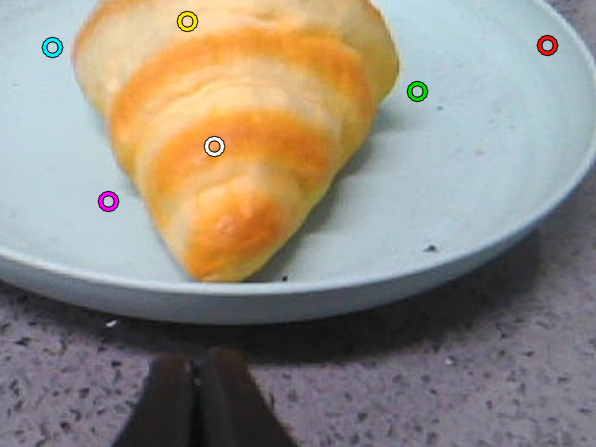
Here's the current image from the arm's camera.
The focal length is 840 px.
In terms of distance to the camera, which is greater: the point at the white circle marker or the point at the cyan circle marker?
the point at the cyan circle marker
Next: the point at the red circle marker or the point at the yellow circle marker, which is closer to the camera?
the point at the yellow circle marker
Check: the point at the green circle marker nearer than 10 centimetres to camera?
no
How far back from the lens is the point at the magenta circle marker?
20.4 centimetres
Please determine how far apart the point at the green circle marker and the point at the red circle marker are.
3.7 centimetres
